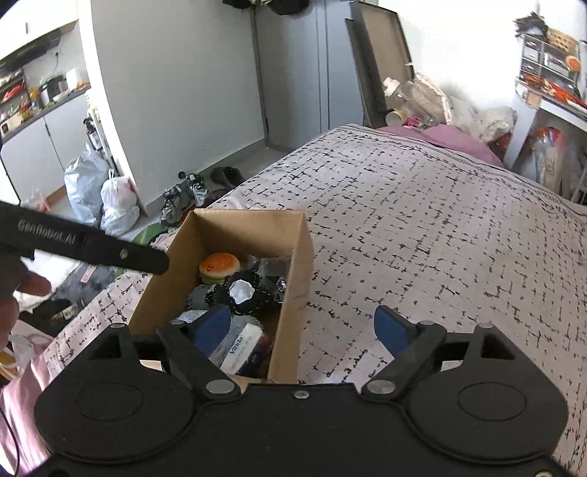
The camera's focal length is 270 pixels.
Question: The spot at pixel (263,95) is how far from the camera?
Answer: 1546 mm

Question: From the viewpoint of this shot, is the spot at pixel (191,87) under 3000 mm away?
Answer: yes

Question: Work out how far the spot at pixel (524,152) is from the camera's viewpoint.
Answer: 749 mm

